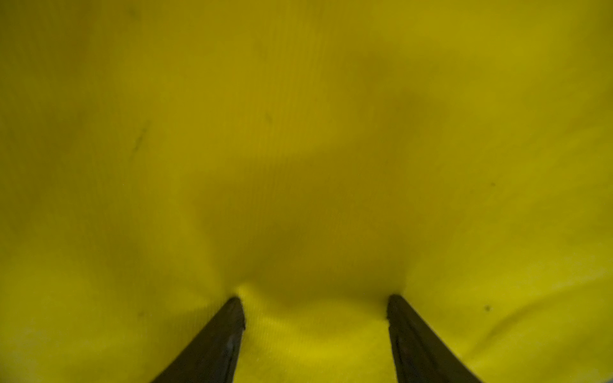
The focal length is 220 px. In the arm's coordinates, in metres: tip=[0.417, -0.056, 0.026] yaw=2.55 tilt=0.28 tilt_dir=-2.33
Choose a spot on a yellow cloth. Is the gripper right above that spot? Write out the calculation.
Yellow cloth: at (311, 157)
Going straight down, the gripper lands at: (308, 308)
Offset right in the picture ~ 0.001 m
Offset up in the picture ~ 0.063 m
Picture right, in the arm's axes = (cos(yaw), sin(yaw)) = (cos(2.55), sin(2.55)) = (-0.830, 0.558)
Picture up, in the arm's axes = (-sin(yaw), cos(yaw)) = (-0.558, -0.830)
Move = offset right * picture right + offset up * picture up = 0.001 * (-0.830, 0.558) + 0.063 * (-0.558, -0.830) = (-0.036, -0.052) m
New position = tip + move = (0.417, -0.056) + (-0.036, -0.052) = (0.381, -0.108) m
Distance to move = sqrt((-0.036)**2 + (-0.052)**2) = 0.063 m
Lined up (within 0.02 m)? 0.063 >= 0.02, so no
